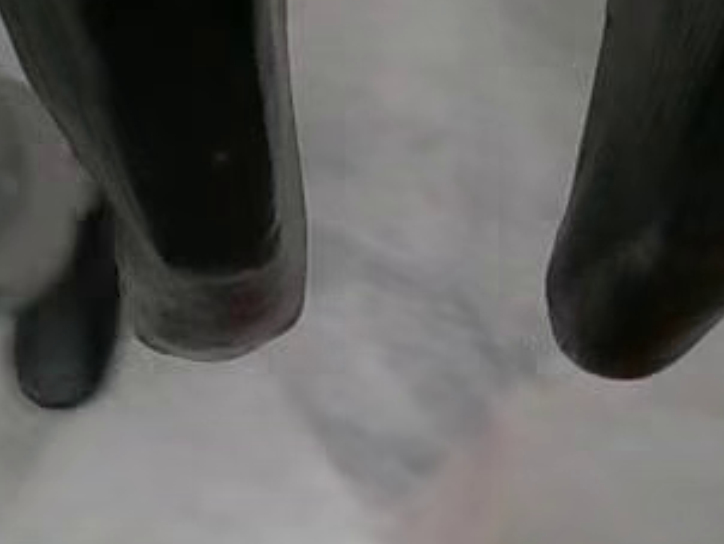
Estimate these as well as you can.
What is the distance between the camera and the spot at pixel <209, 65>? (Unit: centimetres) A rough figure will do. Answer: Approximately 6 cm.
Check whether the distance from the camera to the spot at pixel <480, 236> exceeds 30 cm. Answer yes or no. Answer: Yes.
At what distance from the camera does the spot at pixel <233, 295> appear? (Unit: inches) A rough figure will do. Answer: The camera is 3 in from the spot at pixel <233, 295>.
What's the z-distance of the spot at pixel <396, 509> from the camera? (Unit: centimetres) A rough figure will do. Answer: The spot at pixel <396, 509> sits about 59 cm away.
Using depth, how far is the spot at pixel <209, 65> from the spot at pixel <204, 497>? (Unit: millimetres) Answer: Estimated: 555 mm.
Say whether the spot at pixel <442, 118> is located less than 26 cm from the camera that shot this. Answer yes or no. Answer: No.
